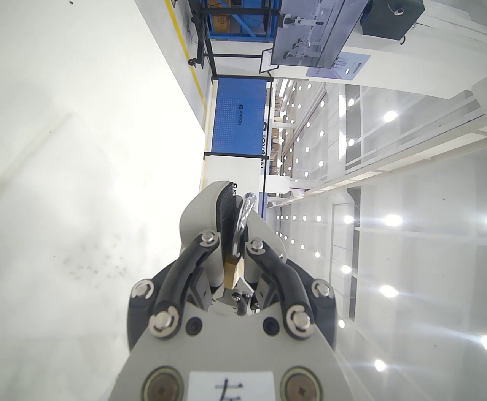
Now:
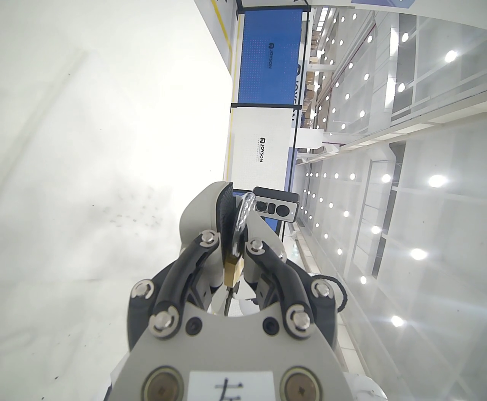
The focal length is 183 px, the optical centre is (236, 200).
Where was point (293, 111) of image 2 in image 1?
[262, 160]
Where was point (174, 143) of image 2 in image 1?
[146, 191]
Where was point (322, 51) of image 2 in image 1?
[284, 112]
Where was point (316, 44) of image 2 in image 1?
[279, 106]
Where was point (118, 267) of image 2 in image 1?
[72, 325]
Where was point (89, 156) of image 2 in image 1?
[58, 206]
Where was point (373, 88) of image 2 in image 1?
[328, 143]
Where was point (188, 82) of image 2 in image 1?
[164, 138]
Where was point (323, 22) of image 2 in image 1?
[284, 90]
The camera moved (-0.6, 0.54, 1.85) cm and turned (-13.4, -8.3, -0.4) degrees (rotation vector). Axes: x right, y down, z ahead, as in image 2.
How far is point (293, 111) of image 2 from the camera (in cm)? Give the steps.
Same point in image 1: (262, 160)
Lens distortion: small
With the camera's turn undone = (262, 160) rotated by (13.4, 8.3, 0.4) degrees = (294, 110)
Shift in x = 294 - 293 = 1 px, too small to triangulate
Estimated depth ~ 281.6 cm
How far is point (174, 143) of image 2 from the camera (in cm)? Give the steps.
Same point in image 1: (146, 191)
Lens distortion: small
With the camera's turn undone = (146, 191) rotated by (13.4, 8.3, 0.4) degrees = (174, 148)
Shift in y = 148 - 143 = 5 px, too small to triangulate
Estimated depth ~ 31.8 cm
